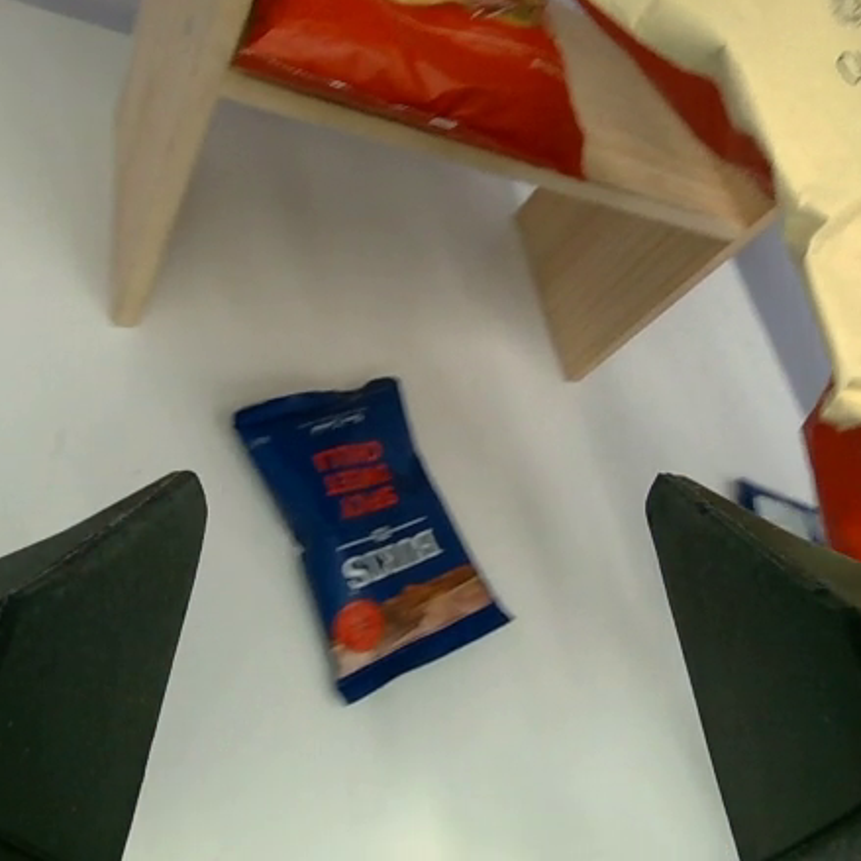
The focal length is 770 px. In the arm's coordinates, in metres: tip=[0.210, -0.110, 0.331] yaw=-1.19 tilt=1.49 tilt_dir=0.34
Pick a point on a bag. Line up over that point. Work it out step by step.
Bag: pixel (410, 22)
Spot straight below the gripper: (123, 760)
Offset right in the image: about 0.018 m
Offset up in the image: about 0.291 m
Image right, in the arm's axes = (cos(yaw), sin(yaw)) = (cos(-1.19), sin(-1.19)) = (0.372, -0.928)
Image up, in the arm's axes = (-sin(yaw), cos(yaw)) = (0.928, 0.372)
Move = offset right * image right + offset up * image up = 0.018 * (0.372, -0.928) + 0.291 * (0.928, 0.372) = (0.277, 0.092) m
New position = tip + move = (0.210, -0.110) + (0.277, 0.092) = (0.487, -0.018) m
Distance to move = sqrt(0.277^2 + 0.092^2) = 0.292 m
Lined up to begin with (within 0.02 m)? 0.292 >= 0.02, so no
